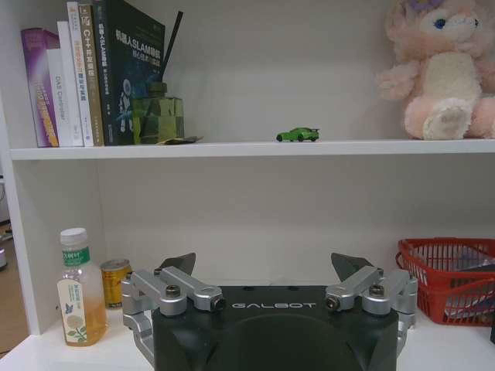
(1) How much distance separates the camera from the red basket, in mm?
Solution: 544
(2) the depth at the small bottle near (80, 286), in mm?
Solution: 514
(3) Looking at this photo, what's the depth of the green toy car, in mm?
Solution: 524
